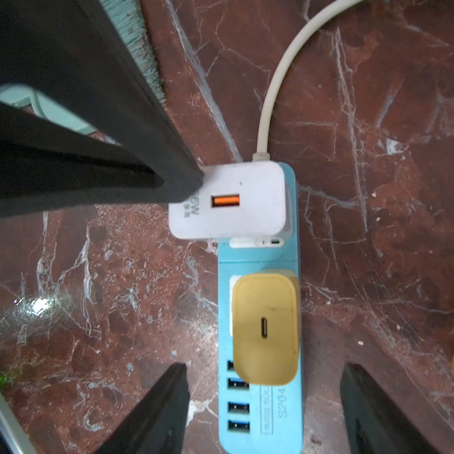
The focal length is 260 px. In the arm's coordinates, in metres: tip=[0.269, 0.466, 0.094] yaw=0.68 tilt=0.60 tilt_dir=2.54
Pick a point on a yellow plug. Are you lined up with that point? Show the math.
Yellow plug: at (266, 294)
Spot straight below the gripper: (270, 363)
Gap right in the image ≈ -0.002 m
Gap up in the image ≈ 0.026 m
Image right, in the arm's axes = (cos(yaw), sin(yaw)) = (cos(0.68), sin(0.68)) = (0.778, 0.629)
Image up, in the arm's axes = (-sin(yaw), cos(yaw)) = (-0.629, 0.778)
Move = gap right · image right + gap up · image up = -0.002 · (0.778, 0.629) + 0.026 · (-0.629, 0.778) = (-0.018, 0.019) m
Target = tip + move = (0.269, 0.466) + (-0.018, 0.019) = (0.251, 0.485) m
Length of the move = √((-0.018)² + 0.019²) = 0.026 m
Lined up (within 0.02 m)? 0.026 ≥ 0.02, so no
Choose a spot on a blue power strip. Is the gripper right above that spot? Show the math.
Blue power strip: at (261, 412)
Spot straight below the gripper: (270, 363)
Gap right in the image ≈ -0.013 m
Gap up in the image ≈ -0.041 m
Image right, in the arm's axes = (cos(yaw), sin(yaw)) = (cos(0.68), sin(0.68)) = (0.778, 0.629)
Image up, in the arm's axes = (-sin(yaw), cos(yaw)) = (-0.629, 0.778)
Move = gap right · image right + gap up · image up = -0.013 · (0.778, 0.629) + (-0.041) · (-0.629, 0.778) = (0.016, -0.040) m
Target = tip + move = (0.269, 0.466) + (0.016, -0.040) = (0.285, 0.426) m
Length of the move = √(0.016² + (-0.040)²) = 0.043 m
Lined up (within 0.02 m)? 0.043 ≥ 0.02, so no
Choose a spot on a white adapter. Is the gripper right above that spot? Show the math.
White adapter: at (238, 204)
Spot straight below the gripper: (270, 363)
Gap right in the image ≈ -0.012 m
Gap up in the image ≈ 0.060 m
Image right, in the arm's axes = (cos(yaw), sin(yaw)) = (cos(0.68), sin(0.68)) = (0.778, 0.629)
Image up, in the arm's axes = (-sin(yaw), cos(yaw)) = (-0.629, 0.778)
Move = gap right · image right + gap up · image up = -0.012 · (0.778, 0.629) + 0.060 · (-0.629, 0.778) = (-0.047, 0.039) m
Target = tip + move = (0.269, 0.466) + (-0.047, 0.039) = (0.222, 0.505) m
Length of the move = √((-0.047)² + 0.039²) = 0.061 m
Lined up (within 0.02 m)? 0.061 ≥ 0.02, so no
